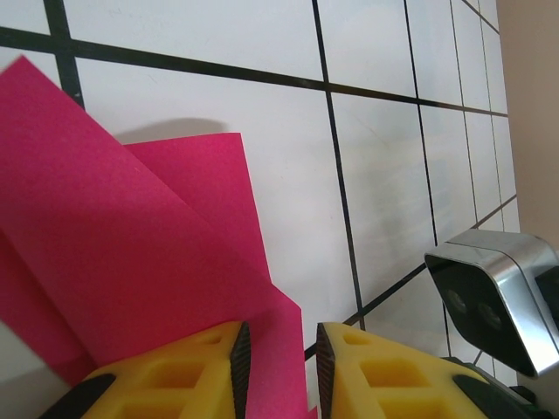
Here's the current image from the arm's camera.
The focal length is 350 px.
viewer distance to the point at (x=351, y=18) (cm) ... 16.4
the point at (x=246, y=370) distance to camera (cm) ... 9.1
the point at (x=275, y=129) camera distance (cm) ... 12.1
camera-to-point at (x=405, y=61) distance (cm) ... 20.8
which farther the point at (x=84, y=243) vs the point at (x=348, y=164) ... point at (x=348, y=164)
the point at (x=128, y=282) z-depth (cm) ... 7.6
